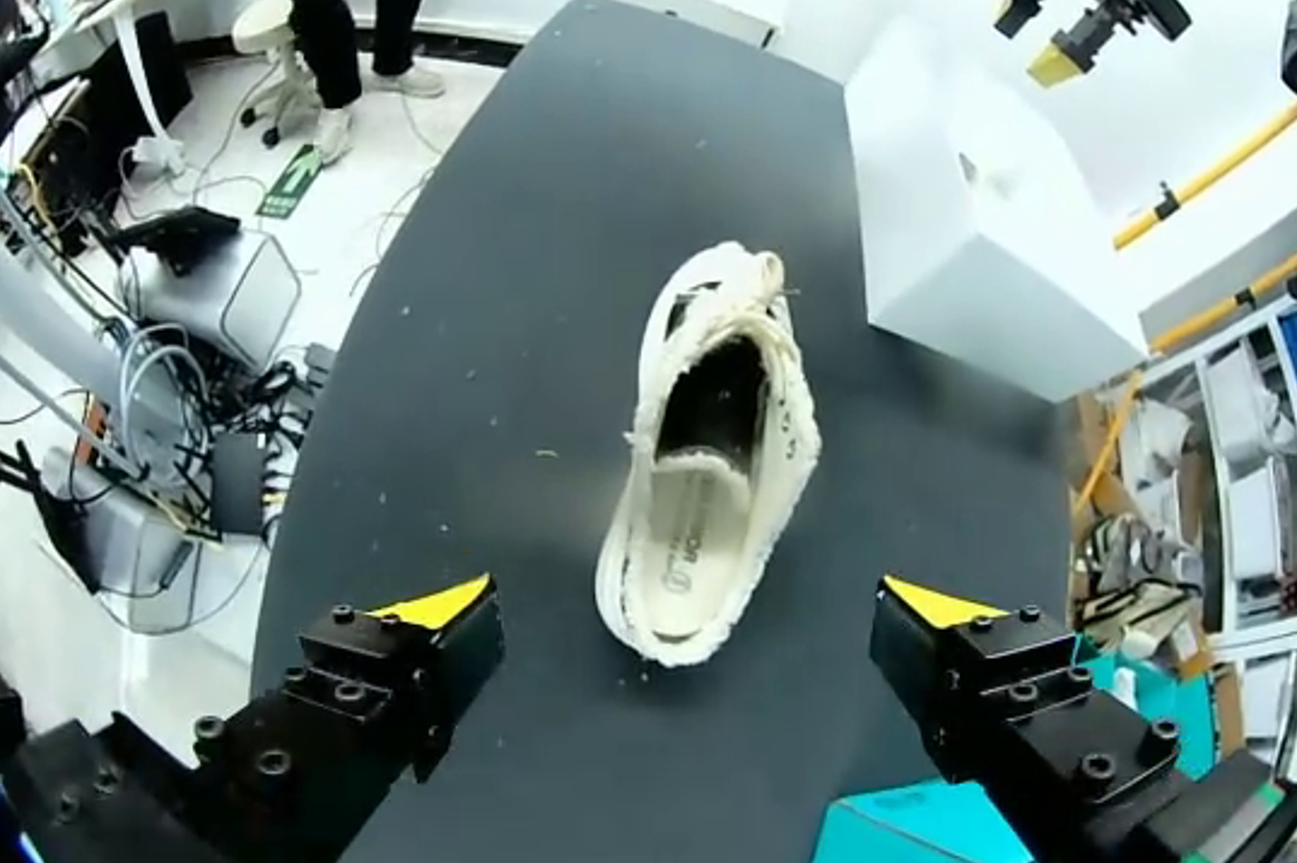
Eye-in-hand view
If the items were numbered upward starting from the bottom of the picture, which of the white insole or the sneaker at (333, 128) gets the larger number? The sneaker.
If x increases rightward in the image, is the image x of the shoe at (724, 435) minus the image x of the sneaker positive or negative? Positive.
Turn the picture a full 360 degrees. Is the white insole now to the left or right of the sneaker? Right.
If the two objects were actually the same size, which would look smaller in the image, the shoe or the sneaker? The sneaker.
